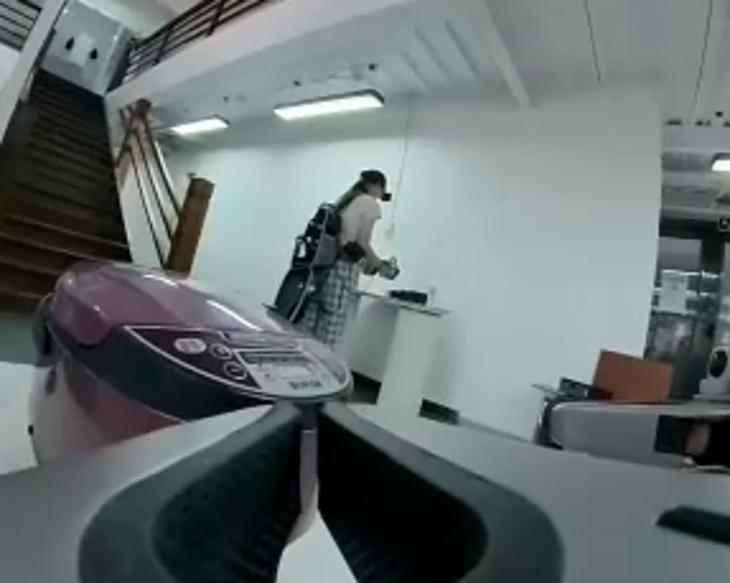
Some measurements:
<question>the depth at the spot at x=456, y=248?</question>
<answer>2.92m.</answer>
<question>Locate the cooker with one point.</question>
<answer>x=156, y=342</answer>
